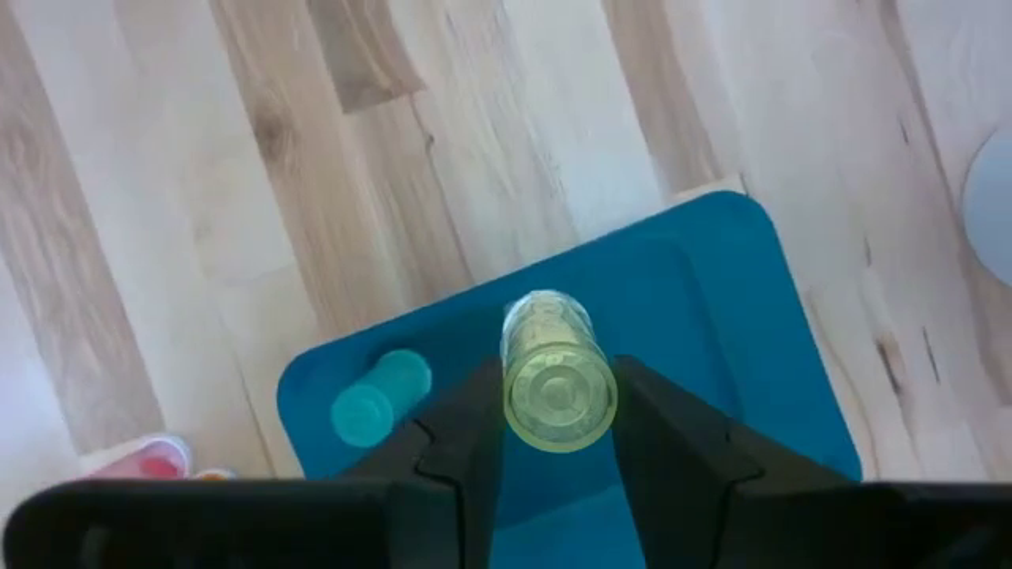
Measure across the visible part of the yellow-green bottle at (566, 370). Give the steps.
Physical span ≈ 2.0 cm
Endpoints: (505, 375), (609, 367)
Span in pixels = √((609 − 505)² + (375 − 367)²) = 104 px
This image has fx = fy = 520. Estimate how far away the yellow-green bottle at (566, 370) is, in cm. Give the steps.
Depth = focal length × physical span ÷ span in pixels = 520 × 2.0 ÷ 104 = 10.0 cm
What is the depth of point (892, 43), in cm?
24.2
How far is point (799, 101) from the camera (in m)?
0.243
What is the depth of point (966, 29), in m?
0.242
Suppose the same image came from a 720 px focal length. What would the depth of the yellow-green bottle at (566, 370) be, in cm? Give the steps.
Depth = focal length × physical span ÷ span in pixels = 720 × 2.0 ÷ 104 = 13.8 cm
